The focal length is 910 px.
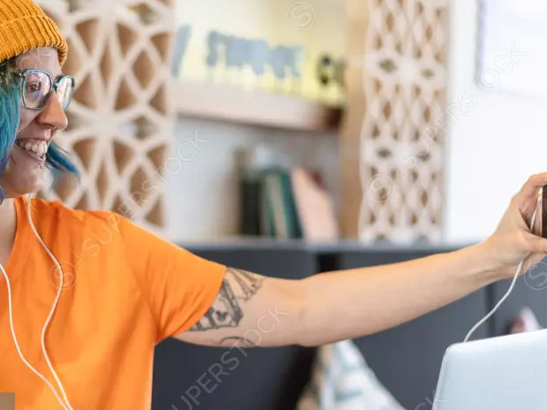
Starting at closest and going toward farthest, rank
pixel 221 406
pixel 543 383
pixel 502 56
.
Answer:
pixel 543 383 → pixel 221 406 → pixel 502 56

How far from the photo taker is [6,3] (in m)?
1.14

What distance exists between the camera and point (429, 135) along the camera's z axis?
3148 mm

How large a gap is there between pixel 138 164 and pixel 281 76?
0.83 metres

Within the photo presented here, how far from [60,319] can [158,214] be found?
920 mm

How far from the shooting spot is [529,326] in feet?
9.60

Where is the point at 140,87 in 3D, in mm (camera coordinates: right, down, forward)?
(-314, -277, 2146)

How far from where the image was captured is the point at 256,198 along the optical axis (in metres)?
2.74

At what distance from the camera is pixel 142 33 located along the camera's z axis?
2.12m

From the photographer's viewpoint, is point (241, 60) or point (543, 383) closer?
point (543, 383)

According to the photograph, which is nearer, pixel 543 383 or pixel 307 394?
pixel 543 383

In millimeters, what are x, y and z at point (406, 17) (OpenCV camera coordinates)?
(432, -614, 3036)

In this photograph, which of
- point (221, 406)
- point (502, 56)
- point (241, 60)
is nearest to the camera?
point (221, 406)

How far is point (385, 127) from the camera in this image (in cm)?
292

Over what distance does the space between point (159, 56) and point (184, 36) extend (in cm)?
32

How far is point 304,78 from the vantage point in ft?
10.0

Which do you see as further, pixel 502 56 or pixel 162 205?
pixel 502 56

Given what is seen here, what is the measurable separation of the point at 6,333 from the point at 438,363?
1723 mm

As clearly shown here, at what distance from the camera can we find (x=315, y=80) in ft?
10.1

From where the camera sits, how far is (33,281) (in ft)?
3.99

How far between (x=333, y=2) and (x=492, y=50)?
66cm

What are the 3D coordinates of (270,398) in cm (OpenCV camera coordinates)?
(-1, 46, 215)

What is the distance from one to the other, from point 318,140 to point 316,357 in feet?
3.42
